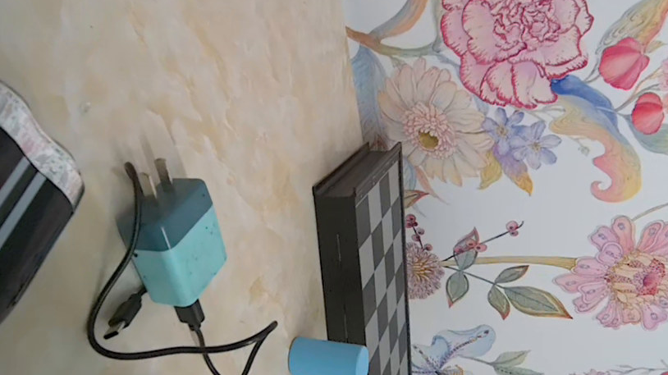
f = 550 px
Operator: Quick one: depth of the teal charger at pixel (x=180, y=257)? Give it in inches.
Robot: Depth: 9.8 inches.
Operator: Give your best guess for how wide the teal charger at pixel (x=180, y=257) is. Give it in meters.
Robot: 0.042 meters or so.
